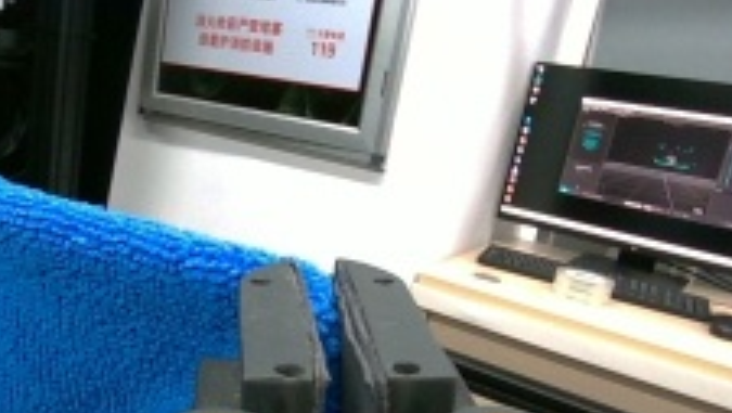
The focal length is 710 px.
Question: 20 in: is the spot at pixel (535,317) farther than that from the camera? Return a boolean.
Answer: True

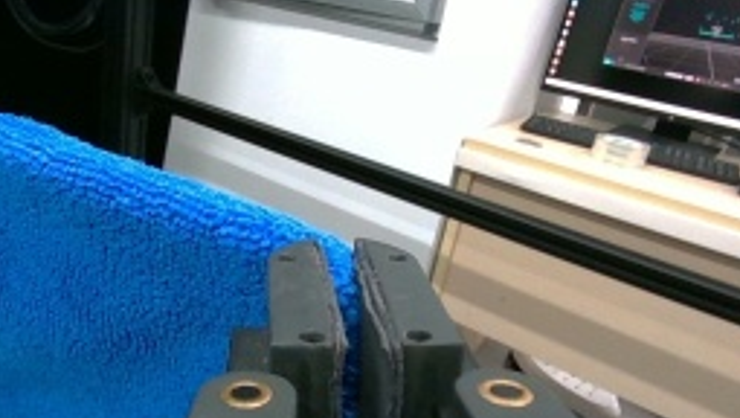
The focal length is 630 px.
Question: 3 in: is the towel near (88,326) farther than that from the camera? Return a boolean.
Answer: True

